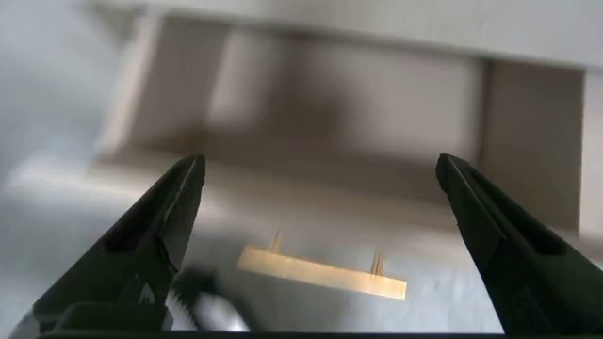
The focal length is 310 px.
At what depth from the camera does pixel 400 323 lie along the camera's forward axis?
0.623 meters

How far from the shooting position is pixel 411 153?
1.173 feet

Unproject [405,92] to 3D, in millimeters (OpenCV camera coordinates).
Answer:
(127, -89, 369)

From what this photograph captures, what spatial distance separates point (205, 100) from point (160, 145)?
0.091 metres

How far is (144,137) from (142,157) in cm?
2.1

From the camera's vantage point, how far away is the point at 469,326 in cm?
61.3

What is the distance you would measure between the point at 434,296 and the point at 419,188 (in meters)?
0.390

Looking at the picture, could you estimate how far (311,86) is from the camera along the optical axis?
38.1cm

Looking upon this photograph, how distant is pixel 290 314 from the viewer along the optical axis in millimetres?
651

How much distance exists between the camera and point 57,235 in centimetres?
71.7

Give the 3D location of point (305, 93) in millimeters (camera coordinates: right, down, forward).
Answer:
(7, -91, 380)

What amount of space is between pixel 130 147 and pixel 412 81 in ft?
1.031

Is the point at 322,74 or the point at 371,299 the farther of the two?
the point at 371,299

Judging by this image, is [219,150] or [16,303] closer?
[219,150]

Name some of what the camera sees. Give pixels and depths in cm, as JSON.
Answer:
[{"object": "open drawer", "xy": [349, 104], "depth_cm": 37.3}]

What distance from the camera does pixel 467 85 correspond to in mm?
363

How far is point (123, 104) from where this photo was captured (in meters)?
0.253
